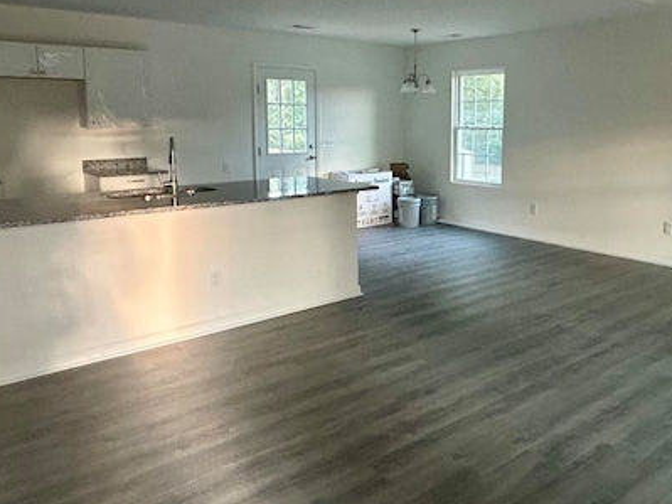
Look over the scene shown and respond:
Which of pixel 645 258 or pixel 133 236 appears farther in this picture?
pixel 645 258

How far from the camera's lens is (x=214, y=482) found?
2.55m

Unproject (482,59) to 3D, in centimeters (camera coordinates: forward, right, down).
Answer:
(709, 189, -248)

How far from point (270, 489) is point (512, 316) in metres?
2.43

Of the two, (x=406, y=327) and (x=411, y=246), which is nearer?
(x=406, y=327)

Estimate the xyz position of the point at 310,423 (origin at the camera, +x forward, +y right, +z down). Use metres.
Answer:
(2.96, -0.11, 0.83)

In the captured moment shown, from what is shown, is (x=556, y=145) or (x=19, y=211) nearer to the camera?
(x=19, y=211)

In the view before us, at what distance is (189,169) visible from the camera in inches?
274

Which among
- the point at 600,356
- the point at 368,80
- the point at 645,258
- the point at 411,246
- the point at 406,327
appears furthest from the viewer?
the point at 368,80

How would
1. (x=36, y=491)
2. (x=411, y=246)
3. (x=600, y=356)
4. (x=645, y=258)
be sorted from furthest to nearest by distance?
1. (x=411, y=246)
2. (x=645, y=258)
3. (x=600, y=356)
4. (x=36, y=491)

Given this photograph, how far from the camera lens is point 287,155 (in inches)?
300

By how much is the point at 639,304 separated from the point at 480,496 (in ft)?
9.26

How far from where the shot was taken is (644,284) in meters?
4.92

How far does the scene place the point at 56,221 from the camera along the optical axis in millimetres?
3504

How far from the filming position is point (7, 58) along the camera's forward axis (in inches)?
219

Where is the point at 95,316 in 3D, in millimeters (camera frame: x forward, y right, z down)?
(3833, -1447, 373)

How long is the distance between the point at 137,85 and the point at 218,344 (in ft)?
11.4

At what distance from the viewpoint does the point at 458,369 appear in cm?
343

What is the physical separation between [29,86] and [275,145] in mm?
2696

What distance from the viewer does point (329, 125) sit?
788 cm

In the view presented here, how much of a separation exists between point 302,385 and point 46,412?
127cm

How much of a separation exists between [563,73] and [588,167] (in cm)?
112

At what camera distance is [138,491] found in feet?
8.31
